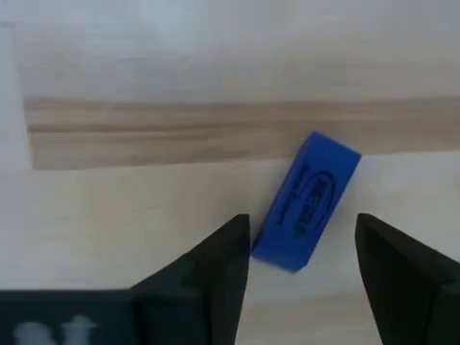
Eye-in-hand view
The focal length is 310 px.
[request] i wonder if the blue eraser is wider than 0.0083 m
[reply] yes
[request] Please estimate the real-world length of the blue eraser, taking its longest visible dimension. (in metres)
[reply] about 0.047 m
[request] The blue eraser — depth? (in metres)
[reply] about 0.103 m
